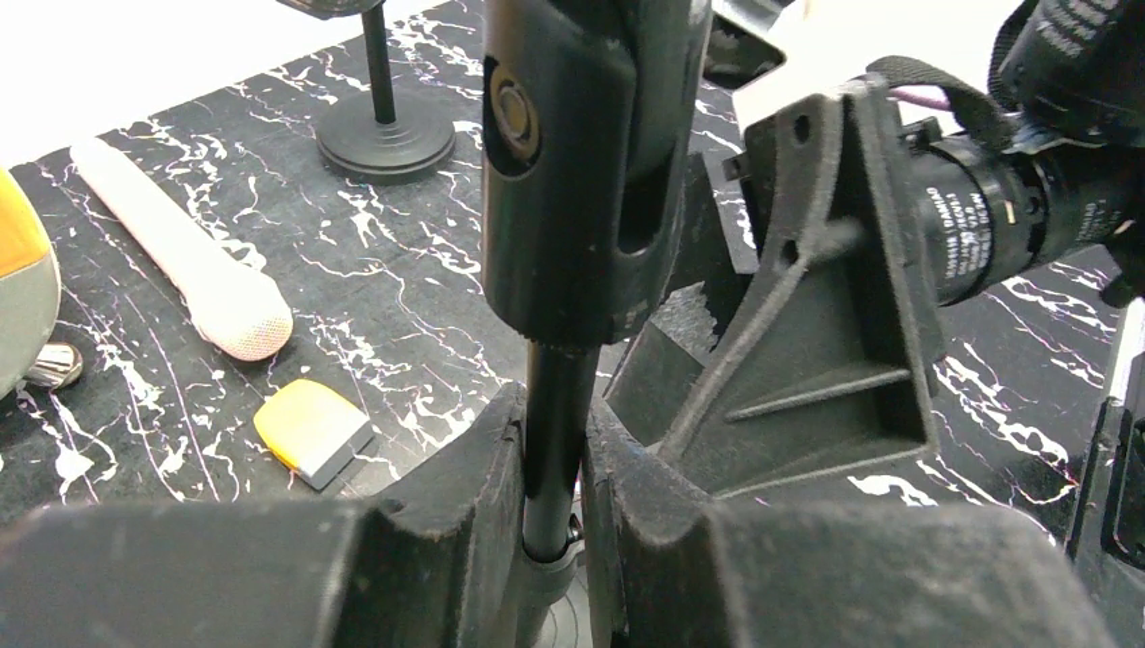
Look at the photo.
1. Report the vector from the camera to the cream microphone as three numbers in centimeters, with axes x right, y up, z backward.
(-18.2, 1.4, -32.6)
